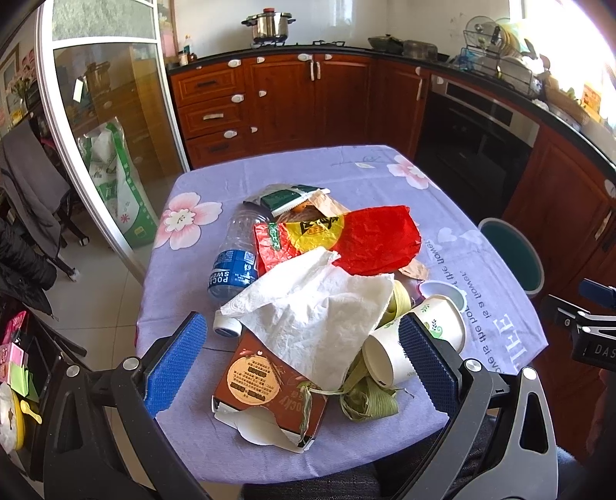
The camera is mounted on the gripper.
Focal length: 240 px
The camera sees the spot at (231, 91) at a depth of 42.6 inches.
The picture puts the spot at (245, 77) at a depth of 40.8 inches.
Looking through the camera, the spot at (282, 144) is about 55.8 inches away.
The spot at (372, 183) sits 18.1 inches from the camera.
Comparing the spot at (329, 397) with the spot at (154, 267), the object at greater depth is the spot at (154, 267).
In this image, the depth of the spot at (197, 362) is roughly 9.0 inches.
